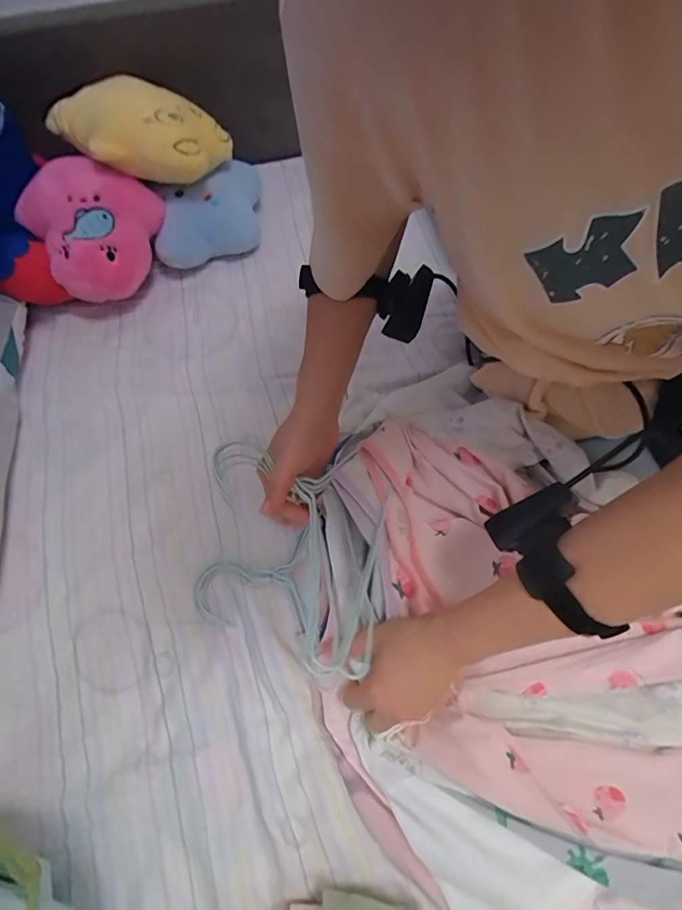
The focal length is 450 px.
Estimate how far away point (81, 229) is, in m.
0.564
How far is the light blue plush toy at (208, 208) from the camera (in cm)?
69.8
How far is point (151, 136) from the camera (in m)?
0.570
